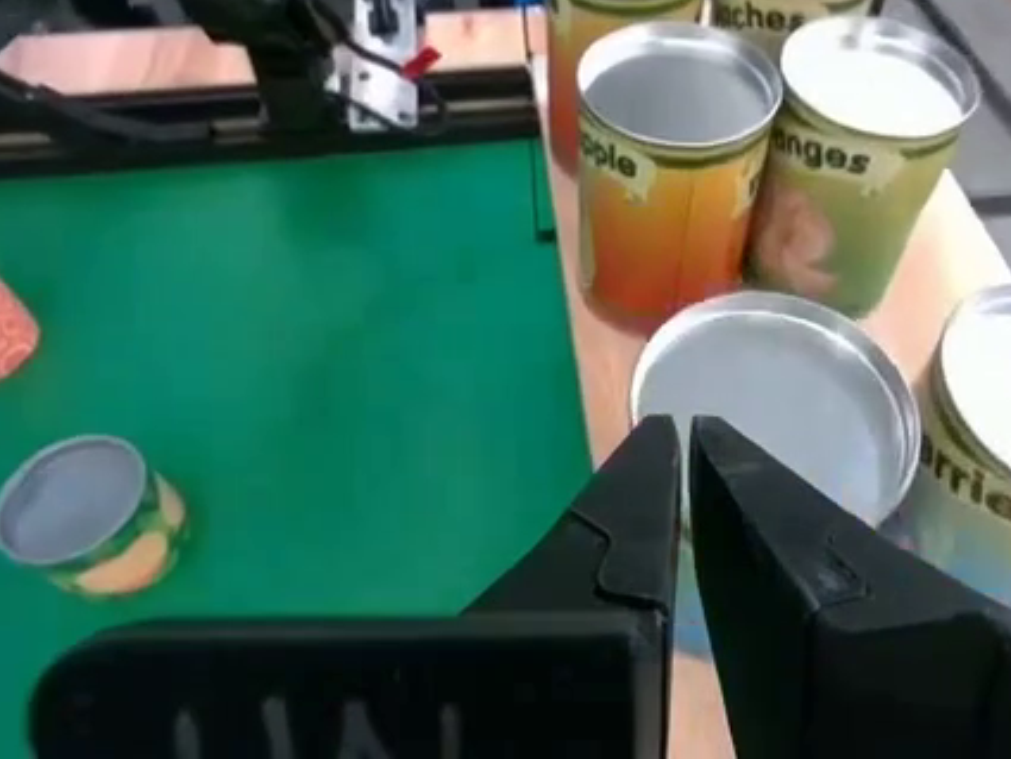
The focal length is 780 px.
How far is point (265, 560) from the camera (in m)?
0.395
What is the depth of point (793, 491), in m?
0.080
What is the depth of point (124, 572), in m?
0.362
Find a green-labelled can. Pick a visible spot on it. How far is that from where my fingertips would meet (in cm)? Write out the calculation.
Where the fingertips would meet: pixel (697, 459), depth ≈ 10.9 cm
Green-labelled can: pixel (86, 522), depth ≈ 35.0 cm
Forward = object depth − fingertip depth = 35.0 − 10.9 = 24.1 cm
Right of the fingertips ≈ -25.5 cm
Down from the fingertips ≈ 7.1 cm
Straight-line distance = √(forward² + right² + down²) = √(24.1² + (-25.5)² + 7.1²) = 35.8 cm
